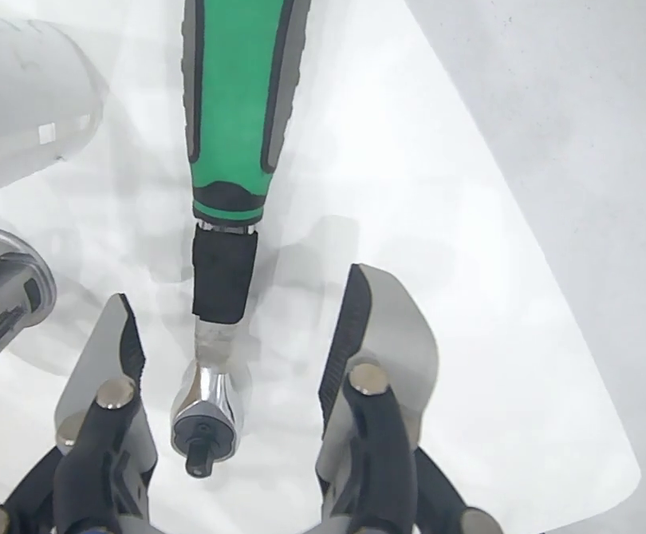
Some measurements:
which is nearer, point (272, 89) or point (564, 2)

Point (272, 89)

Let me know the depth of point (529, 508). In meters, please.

About 0.221 meters

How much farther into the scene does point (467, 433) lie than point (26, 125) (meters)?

About 0.115 meters

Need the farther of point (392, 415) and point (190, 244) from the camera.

Point (190, 244)

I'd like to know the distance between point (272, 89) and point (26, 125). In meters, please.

About 0.055 meters

